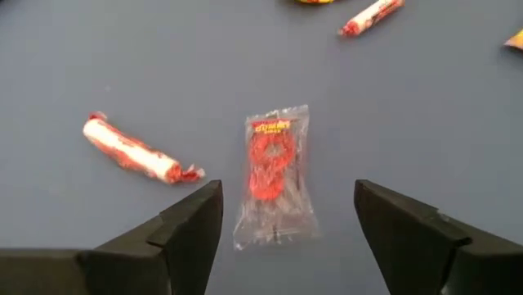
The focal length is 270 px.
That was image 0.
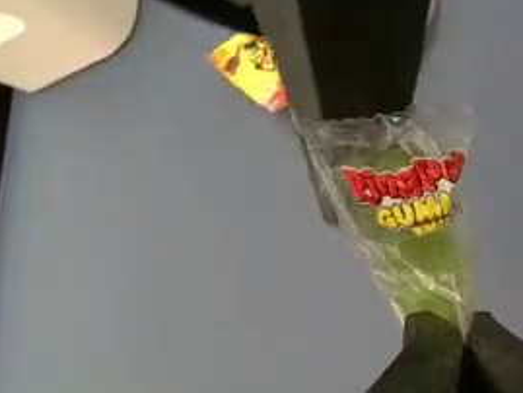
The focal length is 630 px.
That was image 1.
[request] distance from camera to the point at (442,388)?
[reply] 2.8 inches
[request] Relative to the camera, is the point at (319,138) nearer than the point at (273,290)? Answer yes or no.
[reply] yes
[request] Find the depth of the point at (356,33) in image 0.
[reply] 7.6 inches
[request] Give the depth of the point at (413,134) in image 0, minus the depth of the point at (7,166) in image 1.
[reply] -14.2 inches
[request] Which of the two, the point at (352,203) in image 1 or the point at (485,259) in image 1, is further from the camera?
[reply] the point at (485,259) in image 1
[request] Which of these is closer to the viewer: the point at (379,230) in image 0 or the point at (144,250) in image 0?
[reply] the point at (144,250) in image 0
